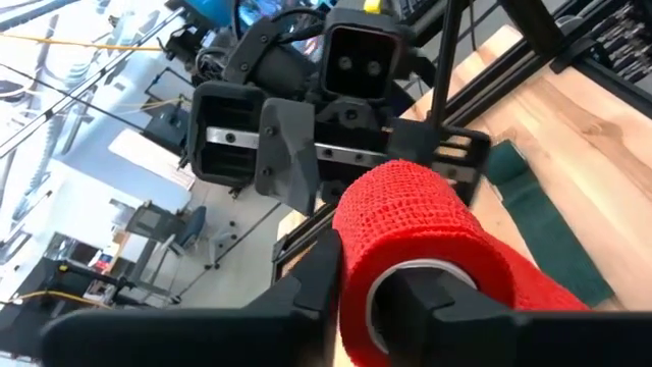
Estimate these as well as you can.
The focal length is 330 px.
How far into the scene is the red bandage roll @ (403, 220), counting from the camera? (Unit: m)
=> Around 0.080 metres.
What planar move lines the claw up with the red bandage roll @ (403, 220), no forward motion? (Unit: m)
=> Right: 0.008 metres and up: 0.020 metres.
